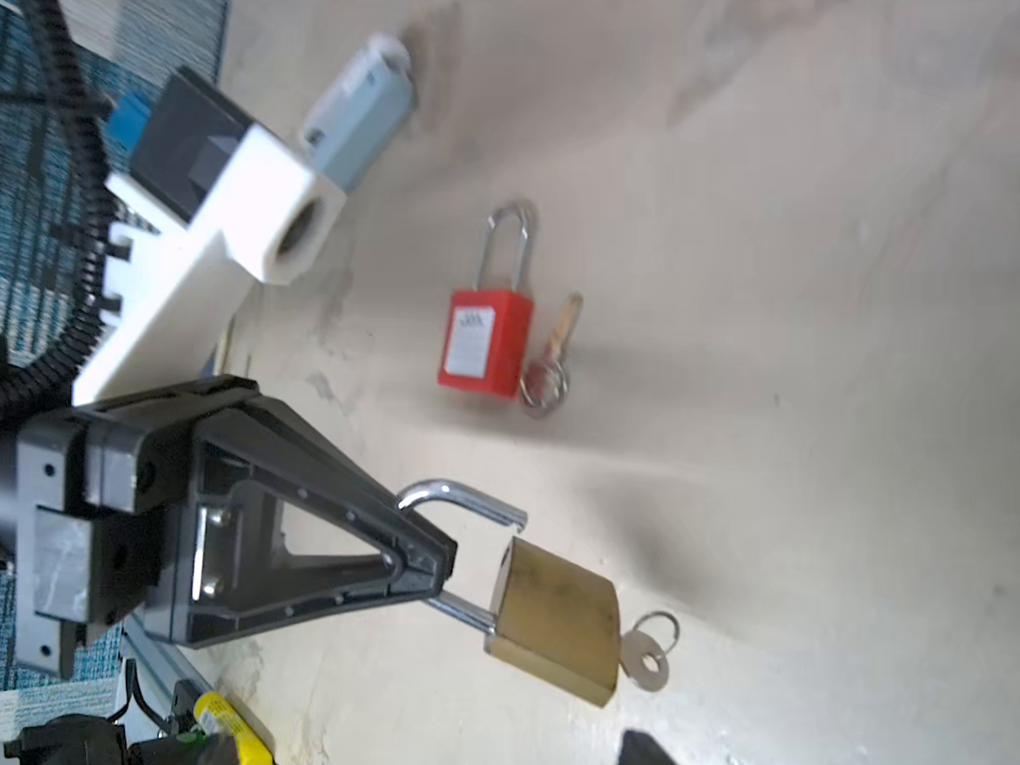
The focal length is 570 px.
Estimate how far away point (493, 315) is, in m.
0.268
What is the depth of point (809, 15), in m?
0.199
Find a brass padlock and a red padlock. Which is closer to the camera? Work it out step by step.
Brass padlock: at (561, 621), depth ~ 18.0 cm
Red padlock: at (490, 342), depth ~ 26.7 cm
Comparison: 18.0 < 26.7
Closer to the camera: brass padlock
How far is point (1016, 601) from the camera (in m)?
0.147
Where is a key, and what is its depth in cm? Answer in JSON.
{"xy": [648, 654], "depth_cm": 21.4}
